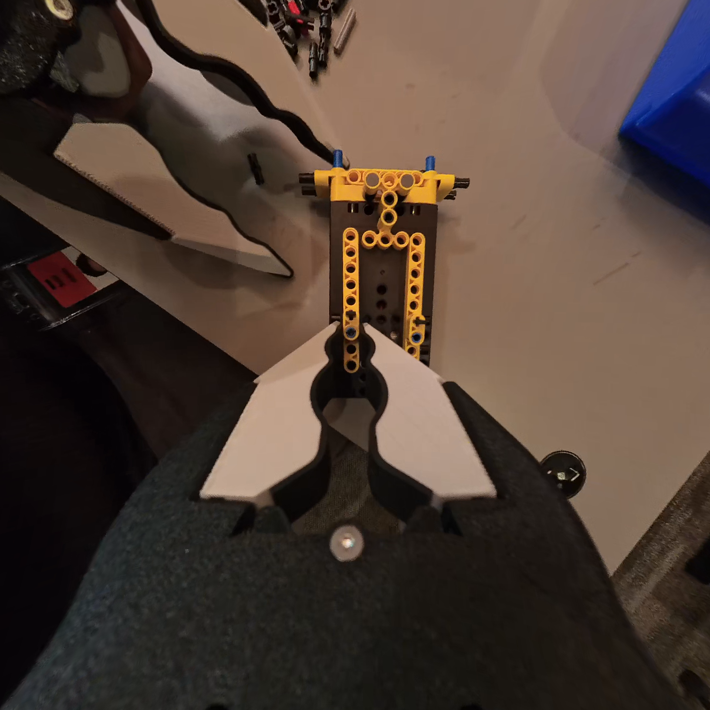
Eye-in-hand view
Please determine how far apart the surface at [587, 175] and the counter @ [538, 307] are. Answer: Approx. 87 millimetres
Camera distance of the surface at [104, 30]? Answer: Approx. 107 millimetres
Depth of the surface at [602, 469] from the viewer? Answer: Approx. 203 millimetres
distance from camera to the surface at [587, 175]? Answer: Approx. 188 millimetres
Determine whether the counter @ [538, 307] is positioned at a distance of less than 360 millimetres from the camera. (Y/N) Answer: Y
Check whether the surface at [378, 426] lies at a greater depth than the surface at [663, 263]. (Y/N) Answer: N
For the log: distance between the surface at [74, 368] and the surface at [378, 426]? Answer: Approx. 298 millimetres
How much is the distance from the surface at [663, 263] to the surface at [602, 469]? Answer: Approx. 142 millimetres
